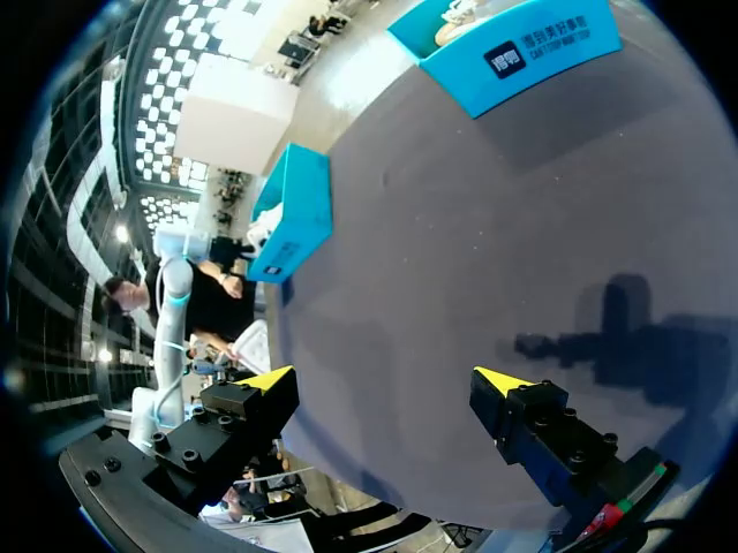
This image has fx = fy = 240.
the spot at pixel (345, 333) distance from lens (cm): 50.5
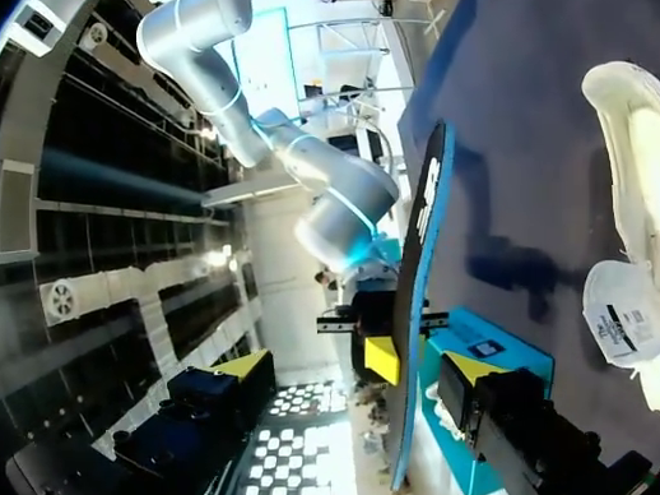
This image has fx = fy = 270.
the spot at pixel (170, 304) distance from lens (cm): 510.9
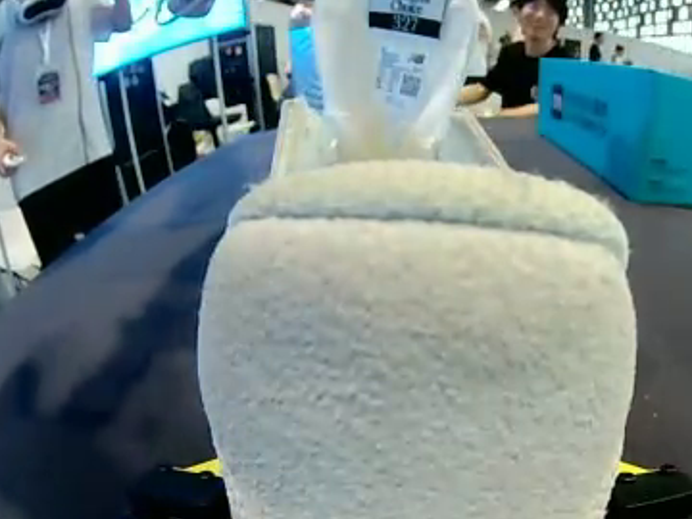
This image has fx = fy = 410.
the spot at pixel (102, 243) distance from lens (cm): 41.7
